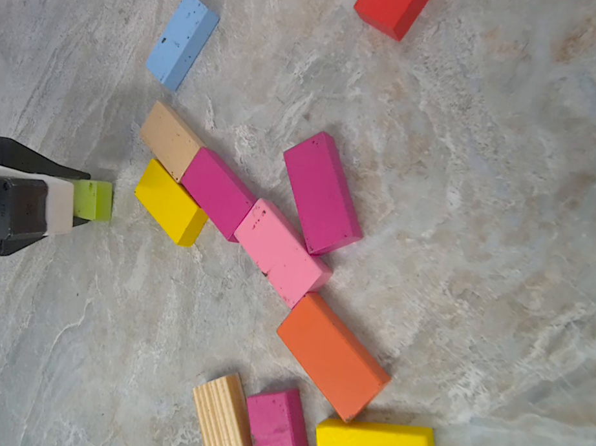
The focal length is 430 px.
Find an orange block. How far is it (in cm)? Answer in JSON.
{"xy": [336, 361], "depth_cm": 23.1}
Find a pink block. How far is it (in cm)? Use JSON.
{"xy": [298, 272], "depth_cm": 24.8}
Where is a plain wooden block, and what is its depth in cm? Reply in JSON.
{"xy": [220, 396], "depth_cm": 26.8}
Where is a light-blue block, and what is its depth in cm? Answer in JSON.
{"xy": [190, 28], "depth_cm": 31.6}
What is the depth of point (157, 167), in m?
0.32
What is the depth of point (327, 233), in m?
0.24
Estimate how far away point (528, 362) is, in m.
0.20
